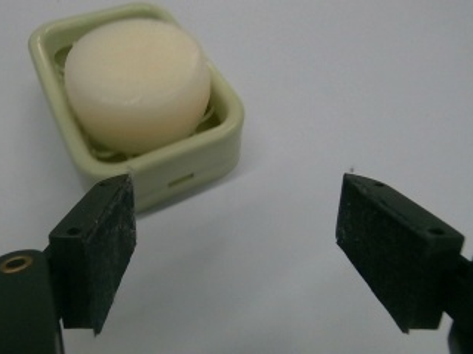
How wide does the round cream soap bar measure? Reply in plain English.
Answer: Roughly 6.5 cm.
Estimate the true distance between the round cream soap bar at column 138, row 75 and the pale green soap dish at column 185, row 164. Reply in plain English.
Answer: Somewhere around 4.4 cm.
